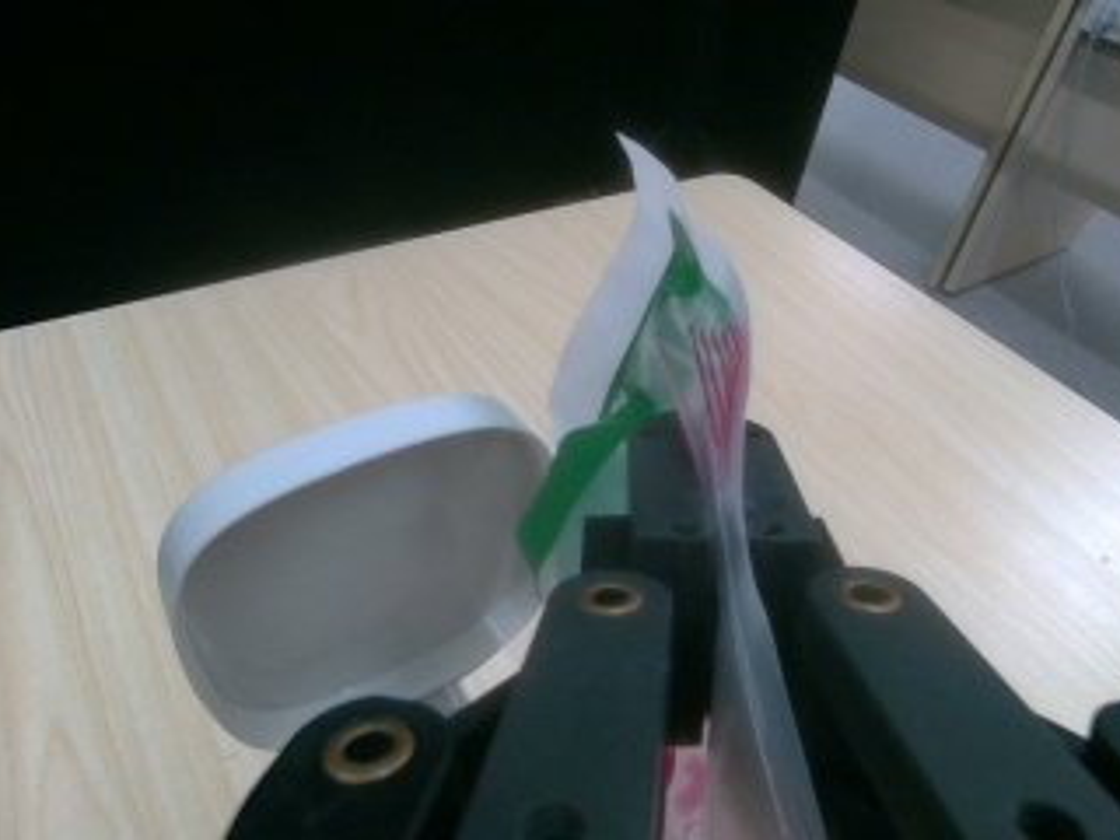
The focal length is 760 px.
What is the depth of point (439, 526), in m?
0.15
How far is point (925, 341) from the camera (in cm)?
49.3
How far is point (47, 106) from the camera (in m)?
0.73
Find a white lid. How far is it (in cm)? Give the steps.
Location: (348, 582)
Edges: (171, 630), (519, 512)
Size in pixels = sqrt((519 - 171)^2 + (630 - 512)^2) = 367 px
Actual size: about 6.5 cm
Distance = focal length * actual size / size in pixels = 760 * 6.5 / 367 = 13.5 cm
